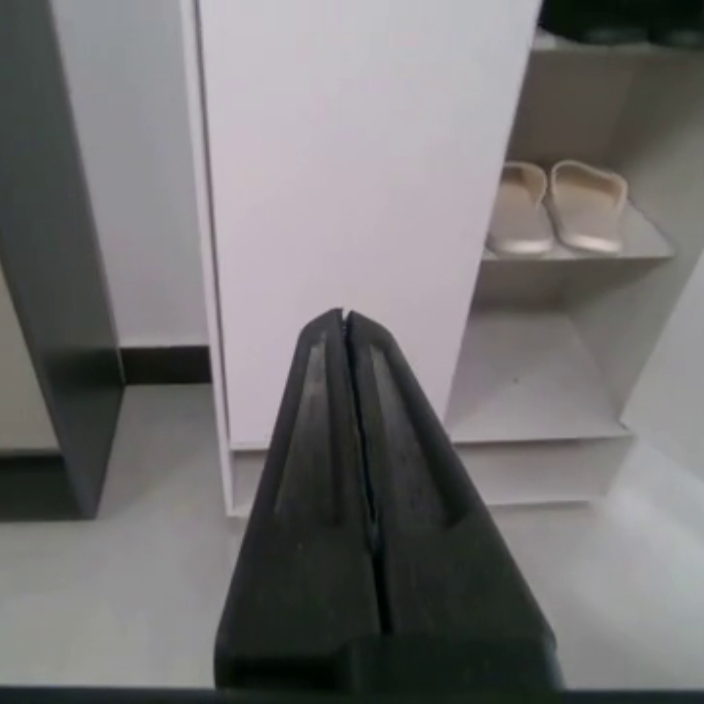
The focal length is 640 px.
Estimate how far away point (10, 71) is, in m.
0.510
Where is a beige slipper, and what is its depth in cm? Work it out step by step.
Location: (589, 188)
Edges: (550, 205), (622, 209)
Size in pixels = √((622 − 550)² + (209 − 205)²) = 72 px
True size ≈ 7.3 cm
Depth = focal length × true size ÷ size in pixels = 640 × 7.3 ÷ 72 = 64.9 cm
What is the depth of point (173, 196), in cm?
72.9
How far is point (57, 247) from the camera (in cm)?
61.9
